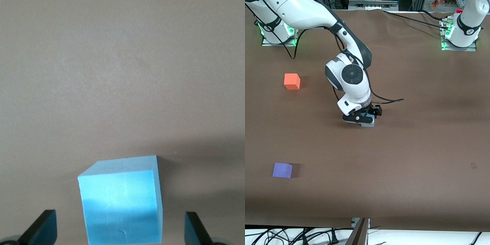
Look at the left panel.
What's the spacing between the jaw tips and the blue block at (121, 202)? approx. 0.010 m
